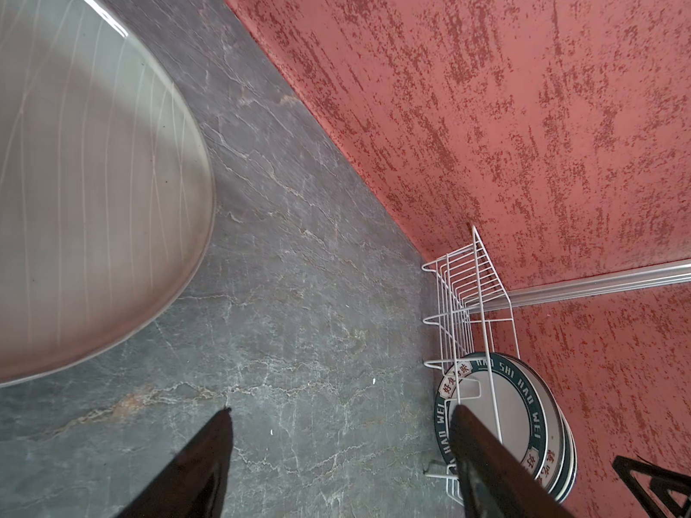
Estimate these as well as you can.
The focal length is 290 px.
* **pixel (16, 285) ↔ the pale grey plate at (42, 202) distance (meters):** 0.043
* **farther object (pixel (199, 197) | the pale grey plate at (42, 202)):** pixel (199, 197)
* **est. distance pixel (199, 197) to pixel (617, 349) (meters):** 0.864
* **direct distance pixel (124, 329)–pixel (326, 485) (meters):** 0.223
